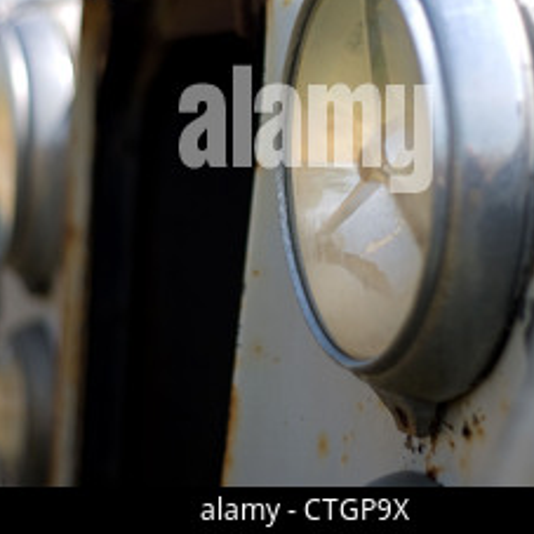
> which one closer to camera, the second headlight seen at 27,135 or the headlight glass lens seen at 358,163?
the headlight glass lens
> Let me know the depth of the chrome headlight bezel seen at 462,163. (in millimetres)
873 mm
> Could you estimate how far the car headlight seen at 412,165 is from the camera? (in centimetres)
90.8 cm
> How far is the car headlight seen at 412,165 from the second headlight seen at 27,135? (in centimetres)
64.5 cm
